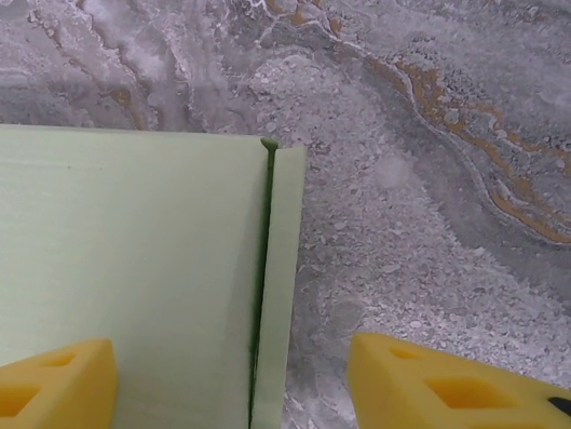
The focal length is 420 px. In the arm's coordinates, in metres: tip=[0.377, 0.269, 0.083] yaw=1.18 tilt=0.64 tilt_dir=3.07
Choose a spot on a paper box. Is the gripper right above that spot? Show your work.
Paper box: pixel (32, 239)
Going straight down, the gripper lands at: (234, 353)
Offset right in the image ≈ -0.057 m
Offset up in the image ≈ 0.028 m
Image right, in the arm's axes = (cos(yaw), sin(yaw)) = (cos(1.18), sin(1.18)) = (0.381, 0.925)
Image up, in the arm's axes = (-sin(yaw), cos(yaw)) = (-0.925, 0.381)
Move = offset right * image right + offset up * image up = -0.057 * (0.381, 0.925) + 0.028 * (-0.925, 0.381) = (-0.048, -0.042) m
Target = tip + move = (0.377, 0.269) + (-0.048, -0.042) = (0.329, 0.227) m
Distance to move = sqrt((-0.048)^2 + (-0.042)^2) = 0.064 m
Lined up (within 0.02 m)? 0.064 >= 0.02, so no
